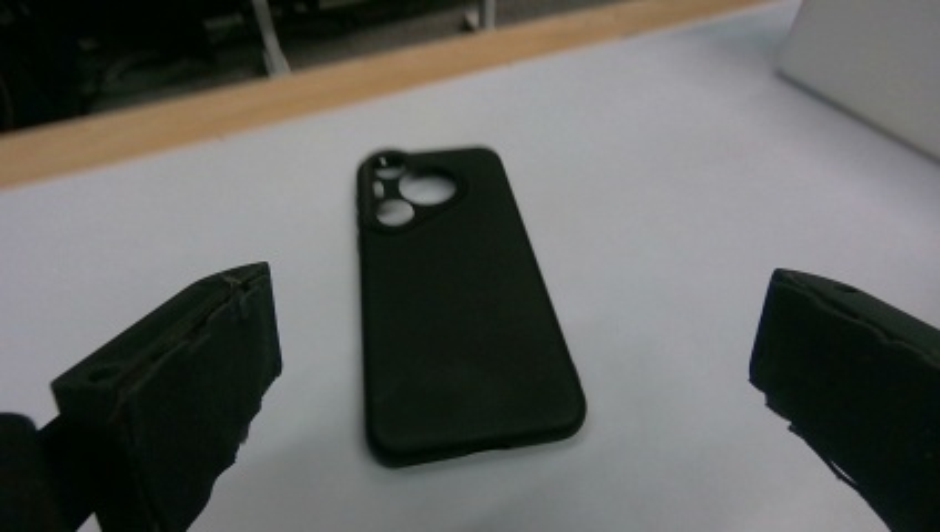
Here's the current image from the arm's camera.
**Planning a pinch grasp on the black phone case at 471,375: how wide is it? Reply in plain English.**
The black phone case at 471,375: about 0.076 m.

